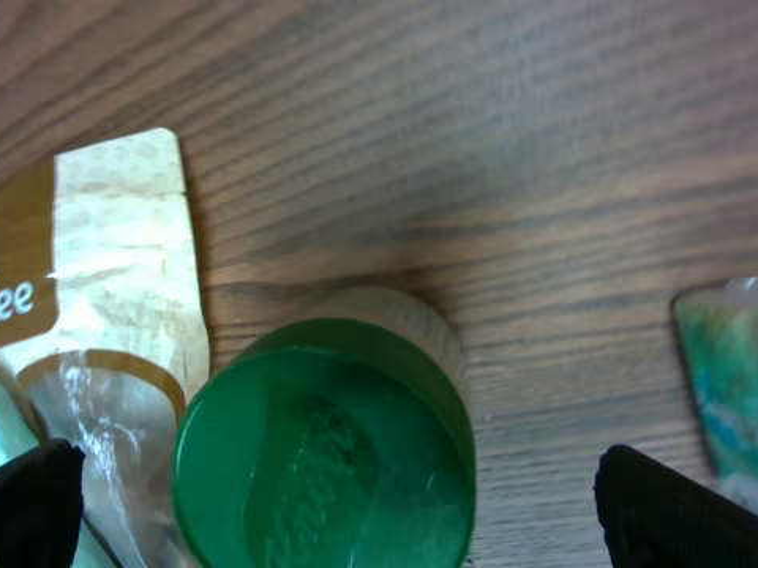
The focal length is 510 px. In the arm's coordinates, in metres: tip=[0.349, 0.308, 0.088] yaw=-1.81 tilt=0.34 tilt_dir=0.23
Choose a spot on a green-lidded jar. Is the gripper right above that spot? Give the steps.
Green-lidded jar: pixel (322, 450)
Going straight down, the gripper lands at: (358, 449)
Offset right in the picture ≈ -0.008 m
Offset up in the picture ≈ -0.001 m
Picture right, in the arm's axes = (cos(yaw), sin(yaw)) = (cos(-1.81), sin(-1.81)) = (-0.237, -0.972)
Picture up, in the arm's axes = (-sin(yaw), cos(yaw)) = (0.972, -0.237)
Move = offset right × picture right + offset up × picture up = -0.008 × (-0.237, -0.972) + (-0.001) × (0.972, -0.237) = (0.001, 0.008) m
Goal = tip + move = (0.349, 0.308) + (0.001, 0.008) = (0.350, 0.316) m
Distance to move = √(0.001² + 0.008²) = 0.008 m
Lined up (within 0.02 m)? 0.008 < 0.02, so yes
